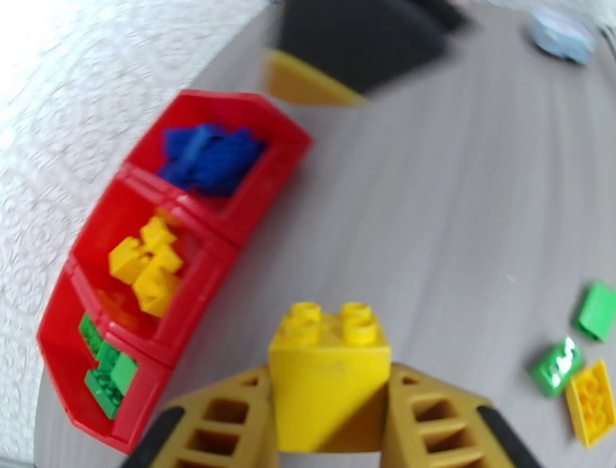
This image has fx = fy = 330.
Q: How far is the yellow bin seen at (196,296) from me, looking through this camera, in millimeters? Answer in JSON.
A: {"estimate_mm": 244}
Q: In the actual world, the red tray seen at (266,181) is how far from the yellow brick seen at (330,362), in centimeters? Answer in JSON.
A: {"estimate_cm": 21.8}
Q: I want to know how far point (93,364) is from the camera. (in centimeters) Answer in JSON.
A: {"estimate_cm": 28.5}
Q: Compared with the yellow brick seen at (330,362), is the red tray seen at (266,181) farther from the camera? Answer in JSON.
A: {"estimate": true}
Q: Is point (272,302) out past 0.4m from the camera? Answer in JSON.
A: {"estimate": false}
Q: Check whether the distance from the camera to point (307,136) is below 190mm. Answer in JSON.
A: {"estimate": false}
